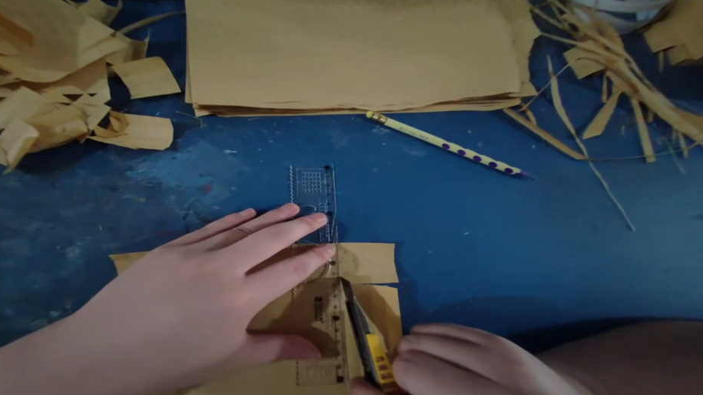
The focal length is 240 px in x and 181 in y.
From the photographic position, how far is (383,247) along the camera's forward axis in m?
0.182

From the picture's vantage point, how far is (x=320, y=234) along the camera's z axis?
179 millimetres

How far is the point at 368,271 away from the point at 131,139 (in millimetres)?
222

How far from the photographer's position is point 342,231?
186 millimetres

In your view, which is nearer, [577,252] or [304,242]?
[304,242]

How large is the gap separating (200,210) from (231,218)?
30mm

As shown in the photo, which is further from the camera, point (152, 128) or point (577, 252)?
point (577, 252)

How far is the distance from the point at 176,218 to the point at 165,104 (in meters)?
0.127

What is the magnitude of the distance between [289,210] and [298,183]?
0.105ft

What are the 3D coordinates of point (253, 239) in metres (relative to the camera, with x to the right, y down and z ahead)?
(-0.055, 0.032, 0.126)

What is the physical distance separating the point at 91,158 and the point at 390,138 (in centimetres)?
24.1

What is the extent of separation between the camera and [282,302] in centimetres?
15.5

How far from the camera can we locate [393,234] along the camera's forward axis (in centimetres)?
19.5

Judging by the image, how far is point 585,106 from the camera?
297 mm

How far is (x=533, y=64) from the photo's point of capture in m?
0.301

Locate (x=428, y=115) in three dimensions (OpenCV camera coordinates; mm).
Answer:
(65, -94, 244)

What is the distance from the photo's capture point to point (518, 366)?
11.2cm

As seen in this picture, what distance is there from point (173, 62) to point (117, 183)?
0.148m

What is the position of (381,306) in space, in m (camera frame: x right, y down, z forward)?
(0.021, 0.100, 0.164)

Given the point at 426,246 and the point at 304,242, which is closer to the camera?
the point at 304,242

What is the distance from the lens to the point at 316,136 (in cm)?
20.9
